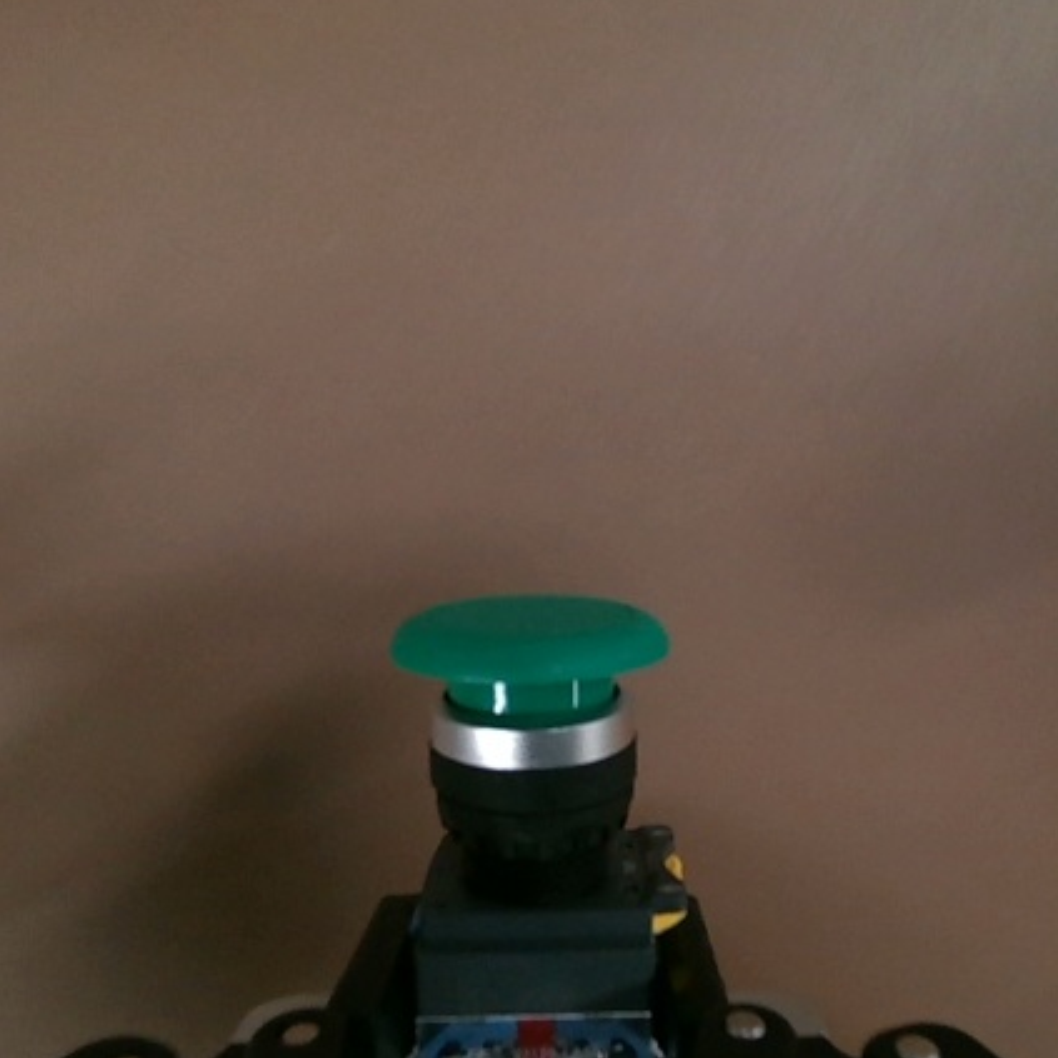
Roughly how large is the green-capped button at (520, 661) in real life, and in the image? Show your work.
True size ≈ 3.4 cm
Edge pixels: (396, 661), (656, 661)
Apparent size = 656 - 396 = 260 px
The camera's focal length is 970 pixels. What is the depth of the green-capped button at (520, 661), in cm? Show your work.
Distance = focal length · true size / apparent size = 970 · 3.4 / 260 = 12.7 cm
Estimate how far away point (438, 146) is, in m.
0.298
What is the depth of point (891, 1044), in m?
0.110
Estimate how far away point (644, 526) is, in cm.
32.3
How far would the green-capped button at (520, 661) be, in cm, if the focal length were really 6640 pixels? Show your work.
Distance = focal length · true size / apparent size = 6640 · 3.4 / 260 = 86.8 cm
